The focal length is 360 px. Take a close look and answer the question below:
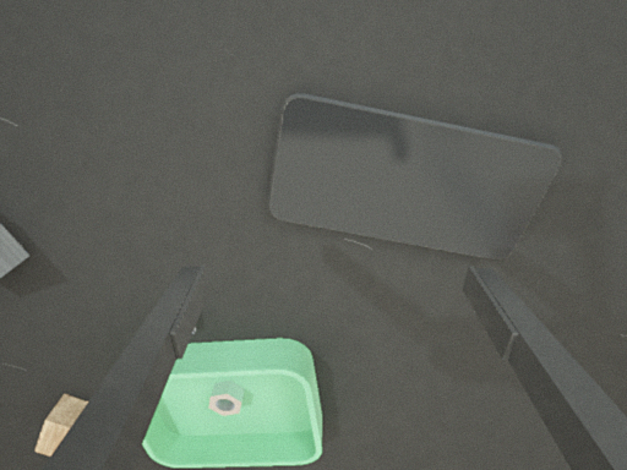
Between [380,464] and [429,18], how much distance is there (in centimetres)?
38.6

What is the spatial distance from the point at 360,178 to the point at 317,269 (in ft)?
0.24

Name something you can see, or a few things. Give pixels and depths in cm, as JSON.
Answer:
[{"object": "nut", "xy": [227, 392], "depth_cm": 29.3}, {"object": "phone", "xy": [405, 176], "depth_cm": 20.4}, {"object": "block", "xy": [59, 424], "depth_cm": 30.5}, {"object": "tray", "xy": [261, 417], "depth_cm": 32.8}]

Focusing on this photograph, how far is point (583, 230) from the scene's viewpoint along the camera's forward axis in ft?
0.74

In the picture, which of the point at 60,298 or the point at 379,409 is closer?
the point at 60,298

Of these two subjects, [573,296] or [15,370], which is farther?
[15,370]

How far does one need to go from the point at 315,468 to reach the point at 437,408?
14.9 centimetres

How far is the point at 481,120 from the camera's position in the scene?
195mm

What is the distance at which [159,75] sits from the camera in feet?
0.62

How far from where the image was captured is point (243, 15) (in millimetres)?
175

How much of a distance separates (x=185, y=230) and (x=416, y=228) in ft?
0.48

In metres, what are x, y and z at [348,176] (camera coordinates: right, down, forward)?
(0.020, -0.033, 0.205)

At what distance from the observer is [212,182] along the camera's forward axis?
0.718 ft

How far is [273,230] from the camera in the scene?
23.4 centimetres

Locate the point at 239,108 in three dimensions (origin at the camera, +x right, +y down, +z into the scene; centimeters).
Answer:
(-4.0, -6.9, 19.7)

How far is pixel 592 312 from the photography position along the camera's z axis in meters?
0.26

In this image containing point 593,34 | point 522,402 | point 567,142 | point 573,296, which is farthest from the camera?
point 522,402

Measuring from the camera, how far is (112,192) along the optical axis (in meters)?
0.23
